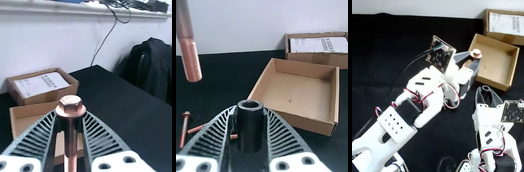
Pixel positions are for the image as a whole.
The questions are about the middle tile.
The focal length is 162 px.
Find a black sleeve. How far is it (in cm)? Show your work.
Pixel: (250, 131)
Endpoints: (250, 100), (250, 153)
Span in pixels = 153 - 100 = 53 px
Actual span ~ 4.1 cm
Depth = focal length * actual span / span in pixels = 162 * 4.1 / 53 = 12.5 cm
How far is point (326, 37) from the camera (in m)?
0.458
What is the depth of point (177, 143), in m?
0.301
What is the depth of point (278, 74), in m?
0.413
